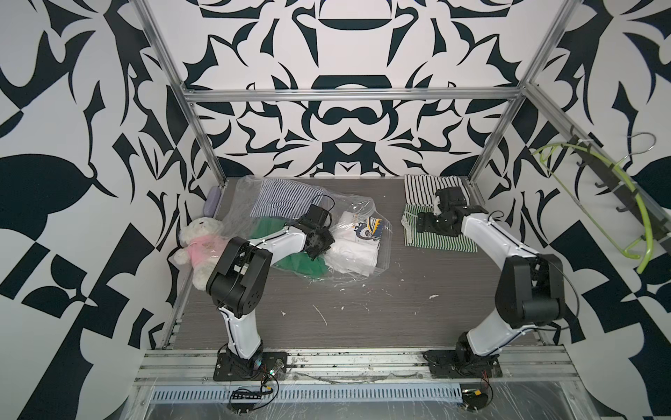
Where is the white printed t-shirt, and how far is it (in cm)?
(355, 247), 98.2 cm
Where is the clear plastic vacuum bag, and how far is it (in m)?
(362, 247), 0.977 m
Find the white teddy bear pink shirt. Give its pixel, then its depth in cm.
(201, 240), 91.8 cm
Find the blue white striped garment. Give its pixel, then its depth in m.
(275, 197), 1.057 m
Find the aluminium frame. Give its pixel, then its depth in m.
(497, 382), 0.728 m
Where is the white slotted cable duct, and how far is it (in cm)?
(179, 394), 70.9 cm
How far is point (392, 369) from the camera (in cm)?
75.1
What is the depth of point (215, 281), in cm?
51.0
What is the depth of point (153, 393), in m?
0.710
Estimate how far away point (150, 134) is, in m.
0.799
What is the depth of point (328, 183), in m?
1.241
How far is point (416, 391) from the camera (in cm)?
71.8
